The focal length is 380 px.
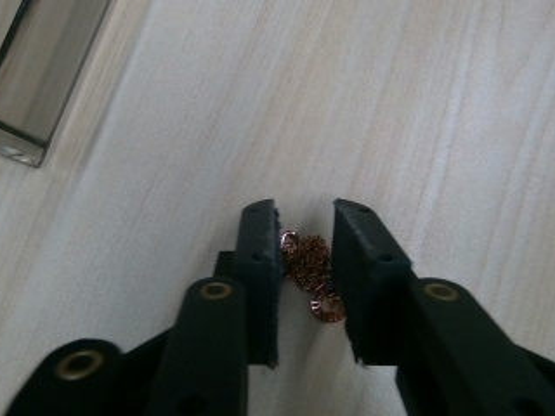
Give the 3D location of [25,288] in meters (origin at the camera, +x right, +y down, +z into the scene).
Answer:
(-0.075, 0.024, 0.110)

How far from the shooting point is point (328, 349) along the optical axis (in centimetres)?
11.0

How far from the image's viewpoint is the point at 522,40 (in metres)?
0.123

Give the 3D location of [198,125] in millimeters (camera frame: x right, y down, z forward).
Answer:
(-25, -26, 117)

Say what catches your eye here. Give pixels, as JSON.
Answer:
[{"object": "small copper-coloured chain", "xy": [309, 274]}]

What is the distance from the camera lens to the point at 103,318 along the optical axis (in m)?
0.109

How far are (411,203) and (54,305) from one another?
0.111m

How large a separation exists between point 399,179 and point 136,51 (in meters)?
0.093

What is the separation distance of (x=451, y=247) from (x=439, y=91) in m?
0.050

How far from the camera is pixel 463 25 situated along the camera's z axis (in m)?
0.123

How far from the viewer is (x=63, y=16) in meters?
0.121

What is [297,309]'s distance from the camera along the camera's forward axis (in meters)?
0.111

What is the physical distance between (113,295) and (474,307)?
0.094m

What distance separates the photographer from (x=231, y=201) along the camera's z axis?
0.114m

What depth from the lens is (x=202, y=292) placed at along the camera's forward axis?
70 millimetres
